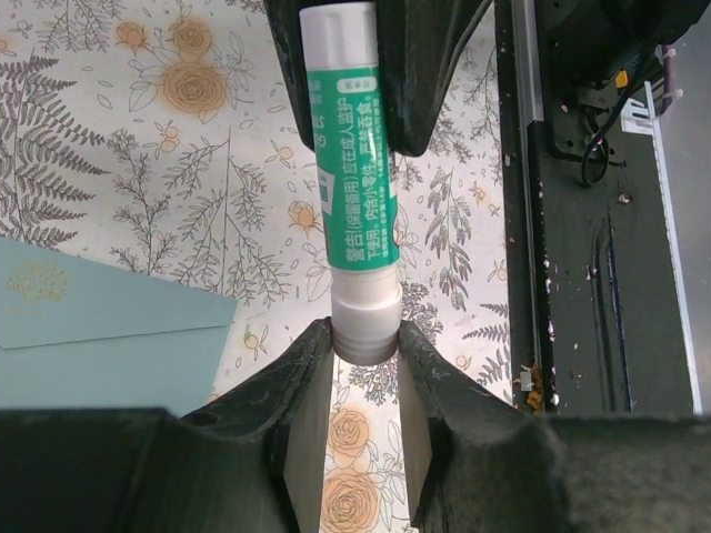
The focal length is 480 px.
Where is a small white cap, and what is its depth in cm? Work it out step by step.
Location: (338, 24)
Edges: (303, 39), (376, 33)
Apparent span = sqrt((376 - 303)**2 + (39 - 33)**2) = 73 px
Actual span ~ 1.6 cm
Depth = focal length * actual span / apparent span = 480 * 1.6 / 73 = 10.5 cm
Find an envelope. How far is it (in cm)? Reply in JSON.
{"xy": [37, 328], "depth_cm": 26.6}
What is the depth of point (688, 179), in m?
0.421
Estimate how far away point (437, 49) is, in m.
0.106
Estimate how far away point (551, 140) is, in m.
0.387
